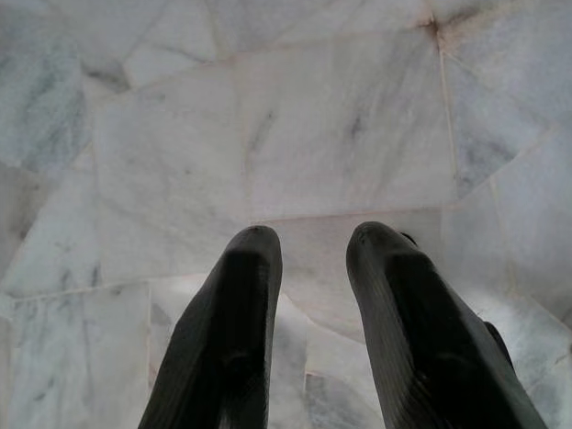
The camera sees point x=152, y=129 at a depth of 77.9 cm.
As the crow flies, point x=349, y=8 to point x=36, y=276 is 87.2 cm.
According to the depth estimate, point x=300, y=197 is 70.9 cm from the camera.
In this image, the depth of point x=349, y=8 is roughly 68.7 cm.
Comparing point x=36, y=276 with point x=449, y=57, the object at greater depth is point x=36, y=276.
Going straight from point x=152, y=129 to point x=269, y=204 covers 29.8 cm.
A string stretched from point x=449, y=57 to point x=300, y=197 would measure 36.4 cm.
